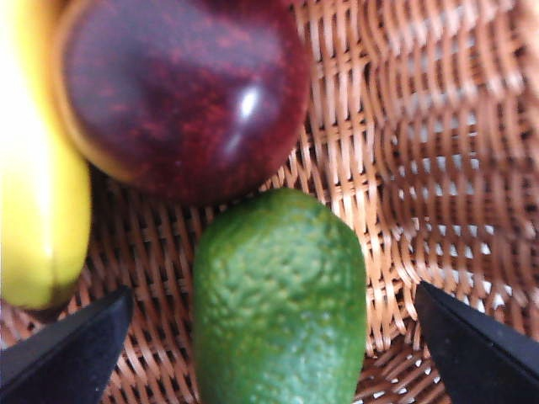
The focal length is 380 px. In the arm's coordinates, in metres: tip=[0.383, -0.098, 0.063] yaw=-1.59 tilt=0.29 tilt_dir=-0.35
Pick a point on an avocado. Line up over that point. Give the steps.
Avocado: pixel (282, 303)
Going straight down, the gripper lands at: (279, 294)
Offset right in the image ≈ -0.001 m
Offset up in the image ≈ 0.007 m, after correcting for the viewing angle (in raw pixels, the point is below the landing spot)
Image right, in the arm's axes = (cos(yaw), sin(yaw)) = (cos(-1.59), sin(-1.59)) = (-0.019, -1.000)
Image up, in the arm's axes = (-sin(yaw), cos(yaw)) = (1.000, -0.019)
Move = offset right × image right + offset up × image up = -0.001 × (-0.019, -1.000) + 0.007 × (1.000, -0.019) = (0.007, 0.001) m
Target = tip + move = (0.383, -0.098) + (0.007, 0.001) = (0.390, -0.097) m
Length of the move = √(0.007² + 0.001²) = 0.007 m
Already lined up (within 0.02 m)? 0.007 < 0.02, so yes
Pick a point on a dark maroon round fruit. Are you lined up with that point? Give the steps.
Dark maroon round fruit: pixel (181, 93)
Going straight down, the gripper lands at: (279, 294)
Offset right in the image ≈ -0.024 m
Offset up in the image ≈ 0.058 m
Image right, in the arm's axes = (cos(yaw), sin(yaw)) = (cos(-1.59), sin(-1.59)) = (-0.019, -1.000)
Image up, in the arm's axes = (-sin(yaw), cos(yaw)) = (1.000, -0.019)
Move = offset right × image right + offset up × image up = -0.024 × (-0.019, -1.000) + 0.058 × (1.000, -0.019) = (0.058, 0.023) m
Target = tip + move = (0.383, -0.098) + (0.058, 0.023) = (0.441, -0.075) m
Length of the move = √(0.058² + 0.023²) = 0.062 m
Lined up (within 0.02 m)? 0.062 ≥ 0.02, so no
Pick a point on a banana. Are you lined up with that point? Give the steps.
Banana: pixel (38, 168)
Going straight down, the gripper lands at: (279, 294)
Offset right in the image ≈ -0.068 m
Offset up in the image ≈ 0.041 m
Image right, in the arm's axes = (cos(yaw), sin(yaw)) = (cos(-1.59), sin(-1.59)) = (-0.019, -1.000)
Image up, in the arm's axes = (-sin(yaw), cos(yaw)) = (1.000, -0.019)
Move = offset right × image right + offset up × image up = -0.068 × (-0.019, -1.000) + 0.041 × (1.000, -0.019) = (0.042, 0.067) m
Target = tip + move = (0.383, -0.098) + (0.042, 0.067) = (0.425, -0.031) m
Length of the move = √(0.042² + 0.067²) = 0.079 m
Lined up (within 0.02 m)? 0.079 ≥ 0.02, so no
